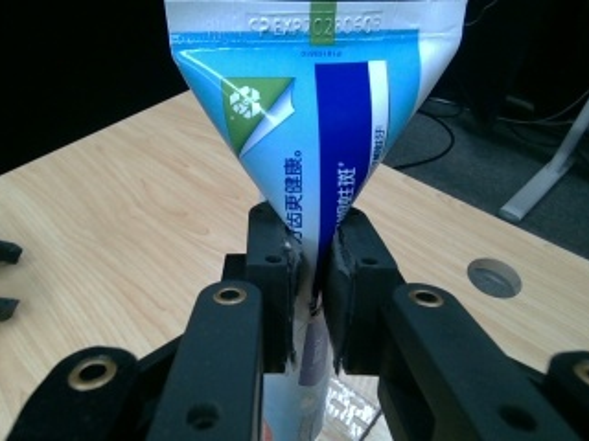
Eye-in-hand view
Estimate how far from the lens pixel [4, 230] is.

roughly 439 mm

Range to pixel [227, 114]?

roughly 81 mm

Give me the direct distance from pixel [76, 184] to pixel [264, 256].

roughly 503 mm

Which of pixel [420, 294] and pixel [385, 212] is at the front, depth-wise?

pixel [420, 294]

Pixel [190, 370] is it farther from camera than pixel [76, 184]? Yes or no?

no

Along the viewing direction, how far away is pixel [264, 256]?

roughly 82 mm

